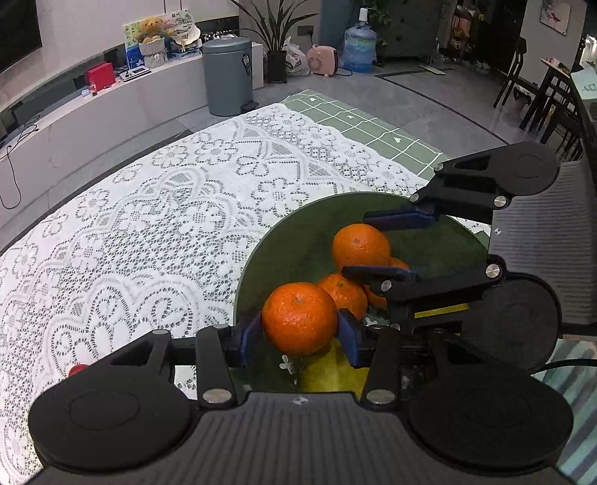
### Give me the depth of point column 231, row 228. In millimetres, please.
293 millimetres

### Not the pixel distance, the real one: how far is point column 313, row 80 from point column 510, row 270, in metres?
2.013 metres

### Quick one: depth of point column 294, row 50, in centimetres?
157.1 centimetres

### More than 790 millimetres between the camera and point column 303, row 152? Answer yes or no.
no

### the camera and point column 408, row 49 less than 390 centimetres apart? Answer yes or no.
yes

